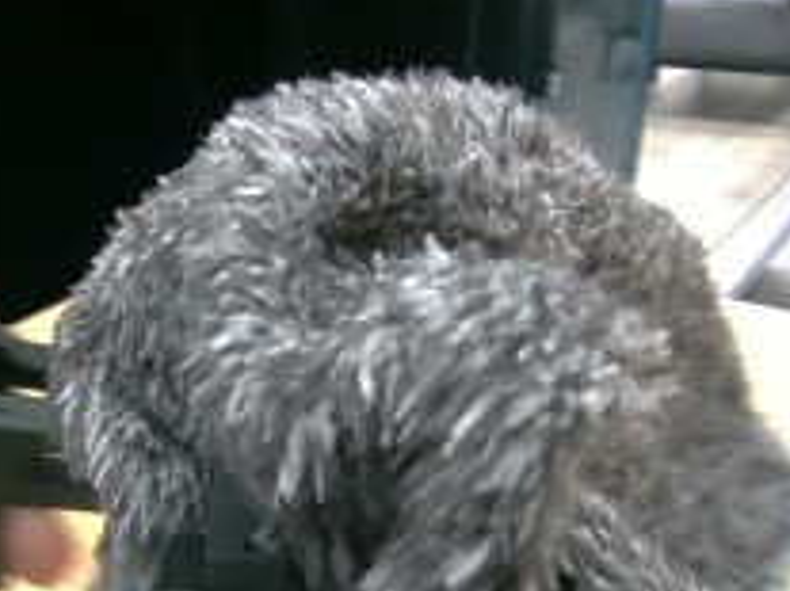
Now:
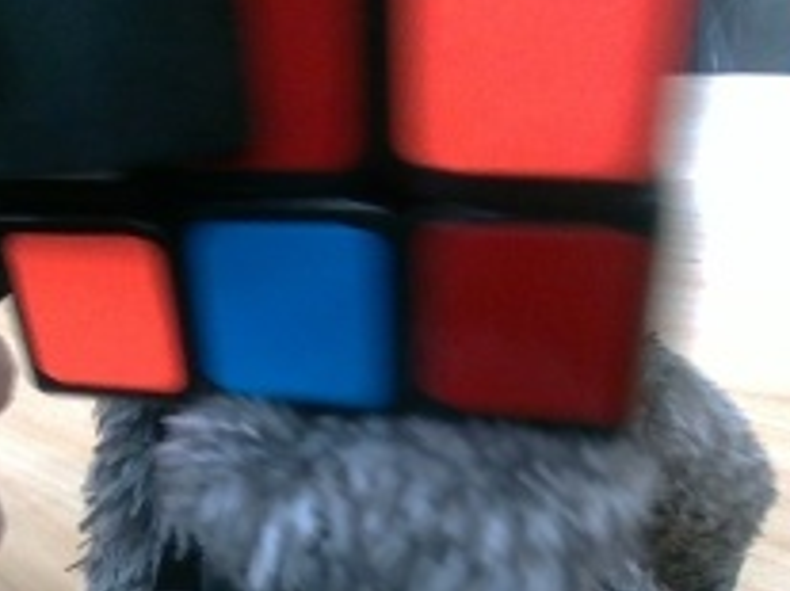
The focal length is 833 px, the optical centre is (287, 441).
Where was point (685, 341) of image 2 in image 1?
hidden
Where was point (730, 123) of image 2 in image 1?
hidden
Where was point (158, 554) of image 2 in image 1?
on the gripper
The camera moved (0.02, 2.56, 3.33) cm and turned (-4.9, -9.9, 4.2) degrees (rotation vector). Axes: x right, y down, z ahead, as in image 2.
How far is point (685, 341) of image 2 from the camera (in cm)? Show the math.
In image 1: hidden, so can't triangulate
Depth by eye ≈ 28.7 cm
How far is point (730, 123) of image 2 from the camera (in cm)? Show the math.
In image 1: hidden, so can't triangulate
Depth by eye ≈ 40.6 cm
